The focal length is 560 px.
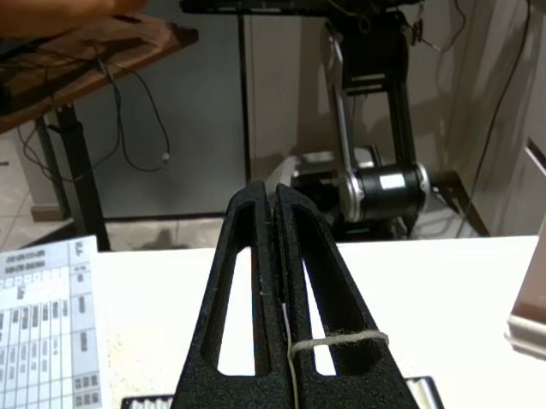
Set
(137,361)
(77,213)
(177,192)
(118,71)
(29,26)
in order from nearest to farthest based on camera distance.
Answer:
(137,361) → (29,26) → (118,71) → (77,213) → (177,192)

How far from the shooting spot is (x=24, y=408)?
39.3 centimetres

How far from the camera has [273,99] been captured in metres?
1.757

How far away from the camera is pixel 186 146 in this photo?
71.33 inches

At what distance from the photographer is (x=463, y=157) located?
1796 millimetres

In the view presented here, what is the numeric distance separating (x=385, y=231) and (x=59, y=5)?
0.909 meters

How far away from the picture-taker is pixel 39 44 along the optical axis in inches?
41.96

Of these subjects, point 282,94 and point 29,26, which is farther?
point 282,94

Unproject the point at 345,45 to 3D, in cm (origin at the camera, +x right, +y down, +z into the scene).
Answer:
(15.3, -34.1, 124.6)

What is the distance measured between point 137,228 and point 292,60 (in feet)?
2.496

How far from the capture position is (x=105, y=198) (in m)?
1.882

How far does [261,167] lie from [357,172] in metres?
0.656

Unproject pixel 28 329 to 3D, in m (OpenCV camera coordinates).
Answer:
(-0.206, 0.106, 0.454)

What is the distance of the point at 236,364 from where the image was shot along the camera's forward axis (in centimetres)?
43.1

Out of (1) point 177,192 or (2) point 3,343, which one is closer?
(2) point 3,343

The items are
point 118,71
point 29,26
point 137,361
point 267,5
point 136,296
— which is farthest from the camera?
point 267,5

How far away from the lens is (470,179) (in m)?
1.775

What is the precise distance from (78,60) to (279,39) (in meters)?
0.766

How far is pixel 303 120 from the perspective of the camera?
1804 mm

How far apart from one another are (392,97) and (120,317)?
103.4cm

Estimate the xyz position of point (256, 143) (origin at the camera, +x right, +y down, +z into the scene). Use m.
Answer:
(-0.055, -0.197, 1.844)

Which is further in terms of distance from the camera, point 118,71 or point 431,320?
point 118,71

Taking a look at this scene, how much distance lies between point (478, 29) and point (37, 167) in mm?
1390
